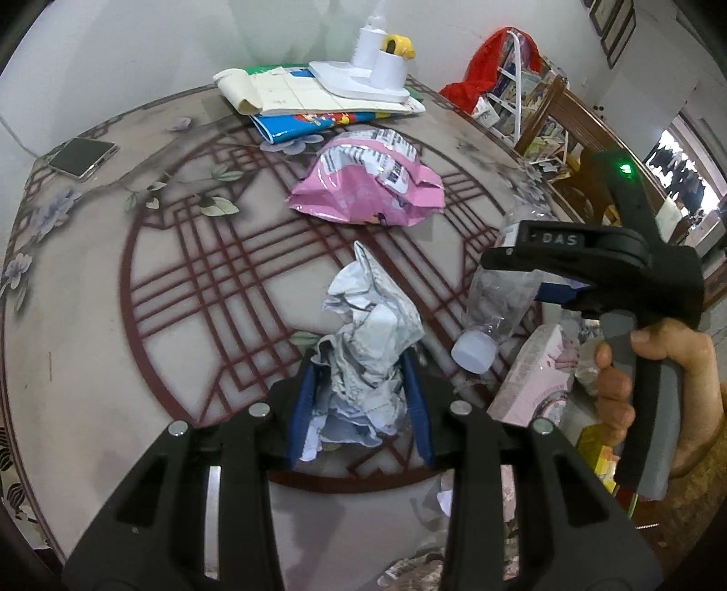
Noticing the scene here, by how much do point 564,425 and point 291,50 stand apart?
74.8 centimetres

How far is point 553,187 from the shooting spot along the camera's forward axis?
1.474 ft

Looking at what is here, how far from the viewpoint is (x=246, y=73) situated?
0.315 m

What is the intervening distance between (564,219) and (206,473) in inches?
21.60

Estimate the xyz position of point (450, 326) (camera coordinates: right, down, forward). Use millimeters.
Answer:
(73, 33, 222)

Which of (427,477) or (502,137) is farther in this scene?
(502,137)

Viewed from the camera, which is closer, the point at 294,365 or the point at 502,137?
the point at 294,365

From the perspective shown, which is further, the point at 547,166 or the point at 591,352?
the point at 547,166

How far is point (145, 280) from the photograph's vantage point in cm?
17.7

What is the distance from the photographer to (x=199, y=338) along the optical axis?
0.555 ft

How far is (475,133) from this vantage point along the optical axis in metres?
0.461

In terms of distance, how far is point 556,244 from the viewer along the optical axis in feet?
0.431

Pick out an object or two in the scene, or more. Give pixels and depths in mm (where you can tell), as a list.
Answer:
- round table (91, 318)
- phone (82, 157)
- crumpled paper ball (368, 350): 101 mm
- pink snack bag (368, 191): 211 mm

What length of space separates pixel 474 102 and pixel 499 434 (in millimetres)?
1024

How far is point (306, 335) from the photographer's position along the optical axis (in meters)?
0.191

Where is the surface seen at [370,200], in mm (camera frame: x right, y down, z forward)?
(8, -69, 217)

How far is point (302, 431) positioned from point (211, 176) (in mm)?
272

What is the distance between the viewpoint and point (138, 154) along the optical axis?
24.3 centimetres
